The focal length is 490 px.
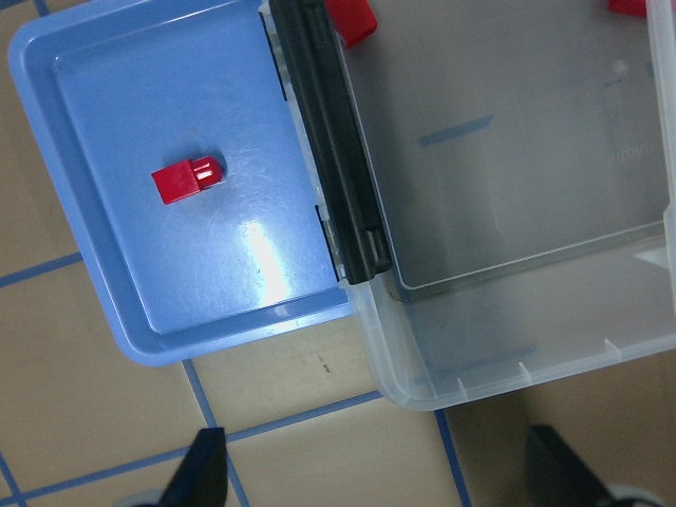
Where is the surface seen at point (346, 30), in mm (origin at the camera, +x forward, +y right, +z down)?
(417, 4, -191)

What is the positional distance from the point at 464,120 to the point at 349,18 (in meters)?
0.14

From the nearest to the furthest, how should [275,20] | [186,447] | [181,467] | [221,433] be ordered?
[181,467] → [221,433] → [275,20] → [186,447]

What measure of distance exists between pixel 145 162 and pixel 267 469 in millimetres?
349

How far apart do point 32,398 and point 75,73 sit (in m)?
0.34

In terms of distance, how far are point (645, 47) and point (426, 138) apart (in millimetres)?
216

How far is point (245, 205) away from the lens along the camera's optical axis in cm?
47.9

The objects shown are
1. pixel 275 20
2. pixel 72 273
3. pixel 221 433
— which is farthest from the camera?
pixel 72 273

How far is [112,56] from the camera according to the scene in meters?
0.45

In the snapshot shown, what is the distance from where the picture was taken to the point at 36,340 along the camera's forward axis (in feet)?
1.66

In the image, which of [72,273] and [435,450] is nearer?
[72,273]

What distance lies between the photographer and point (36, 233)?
0.48m

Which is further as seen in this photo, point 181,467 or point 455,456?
point 455,456

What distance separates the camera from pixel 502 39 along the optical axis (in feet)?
1.46

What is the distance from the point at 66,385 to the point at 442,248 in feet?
1.37

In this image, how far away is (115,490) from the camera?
1.777 ft

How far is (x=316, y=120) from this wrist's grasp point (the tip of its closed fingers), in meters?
0.20

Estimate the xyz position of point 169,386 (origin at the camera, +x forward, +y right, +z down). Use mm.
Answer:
(516, -183, 141)

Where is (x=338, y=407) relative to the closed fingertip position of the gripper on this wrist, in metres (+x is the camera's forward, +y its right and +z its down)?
(0.362, -0.016, 0.106)

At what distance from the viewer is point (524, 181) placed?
18.56 inches

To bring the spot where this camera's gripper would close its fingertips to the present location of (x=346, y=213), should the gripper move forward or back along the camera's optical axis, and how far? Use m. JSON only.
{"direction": "forward", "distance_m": 0.148}

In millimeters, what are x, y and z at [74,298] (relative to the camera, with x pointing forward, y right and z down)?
(497, -273, 46)

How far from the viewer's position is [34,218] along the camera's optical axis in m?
0.48

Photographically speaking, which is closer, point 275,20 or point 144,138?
point 275,20

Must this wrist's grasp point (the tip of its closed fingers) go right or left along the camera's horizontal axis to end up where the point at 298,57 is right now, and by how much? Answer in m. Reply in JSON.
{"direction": "left", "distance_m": 0.038}

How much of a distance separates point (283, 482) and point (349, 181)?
384 millimetres

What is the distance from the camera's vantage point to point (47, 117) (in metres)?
0.44
